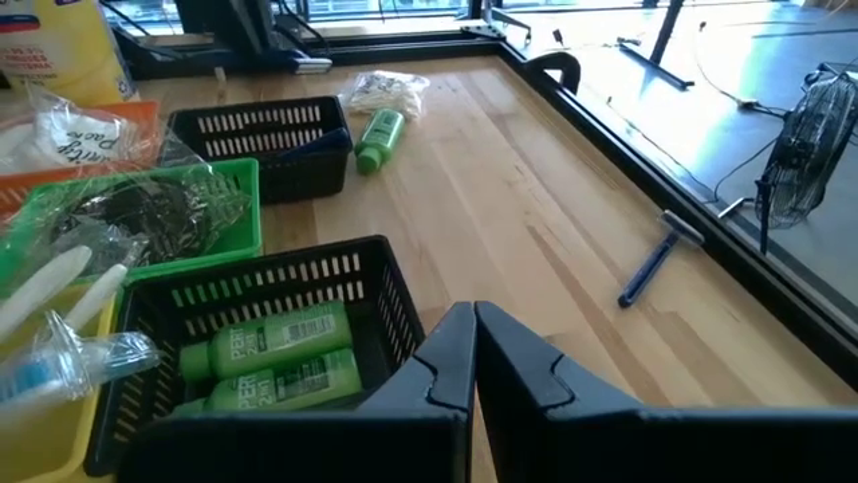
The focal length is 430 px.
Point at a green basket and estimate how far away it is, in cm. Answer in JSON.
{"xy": [243, 173], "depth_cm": 34.2}
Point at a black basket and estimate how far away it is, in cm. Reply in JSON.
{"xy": [255, 129], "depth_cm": 43.4}
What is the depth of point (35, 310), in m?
0.210
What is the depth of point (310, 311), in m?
0.273
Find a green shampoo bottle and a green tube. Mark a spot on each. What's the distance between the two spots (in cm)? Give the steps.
Green shampoo bottle: pixel (275, 341), depth: about 25.7 cm
Green tube: pixel (275, 389), depth: about 23.4 cm
Offset across the image: about 2.3 cm
Depth offset = 25.7 - 23.4 = 2.3 cm
Total distance = sqrt(offset across the image^2 + depth offset^2) = sqrt(2.3^2 + 2.3^2) = 3.3 cm
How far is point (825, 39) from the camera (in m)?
3.540
